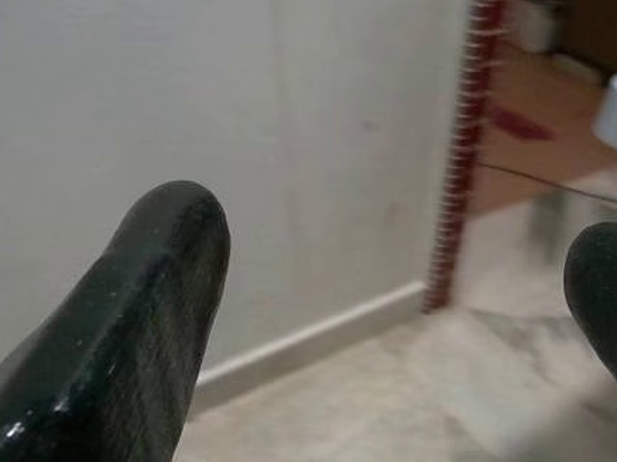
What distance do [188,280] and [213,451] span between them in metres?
0.906

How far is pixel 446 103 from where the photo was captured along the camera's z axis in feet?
2.833

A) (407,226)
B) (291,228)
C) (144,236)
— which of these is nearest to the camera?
(144,236)

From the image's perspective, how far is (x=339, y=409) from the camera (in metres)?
0.962

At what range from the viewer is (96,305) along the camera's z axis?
0.223 ft

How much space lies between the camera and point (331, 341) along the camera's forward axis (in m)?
1.022

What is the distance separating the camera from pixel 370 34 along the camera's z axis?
0.752m

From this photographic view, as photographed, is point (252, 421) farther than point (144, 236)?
Yes

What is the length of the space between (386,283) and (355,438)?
0.267 m

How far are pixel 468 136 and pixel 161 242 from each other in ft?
2.841

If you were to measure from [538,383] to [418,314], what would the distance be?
25.2 centimetres

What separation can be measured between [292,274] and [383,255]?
0.173 m

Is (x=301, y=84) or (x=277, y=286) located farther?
(x=277, y=286)

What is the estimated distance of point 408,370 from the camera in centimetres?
101.7

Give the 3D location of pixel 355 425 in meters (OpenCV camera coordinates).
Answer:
(0.076, 0.315, 0.941)

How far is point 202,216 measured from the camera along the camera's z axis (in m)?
0.093

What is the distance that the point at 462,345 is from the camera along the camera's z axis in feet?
3.475

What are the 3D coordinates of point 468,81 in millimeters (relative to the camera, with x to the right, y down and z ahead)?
(239, -226, 831)

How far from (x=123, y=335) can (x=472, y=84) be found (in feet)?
2.782

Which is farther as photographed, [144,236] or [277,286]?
[277,286]

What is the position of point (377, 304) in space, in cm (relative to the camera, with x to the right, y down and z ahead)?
(12.6, 13.2, 103.8)

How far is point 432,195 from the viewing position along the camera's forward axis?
37.73 inches

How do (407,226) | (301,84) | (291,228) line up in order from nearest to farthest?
1. (301,84)
2. (291,228)
3. (407,226)
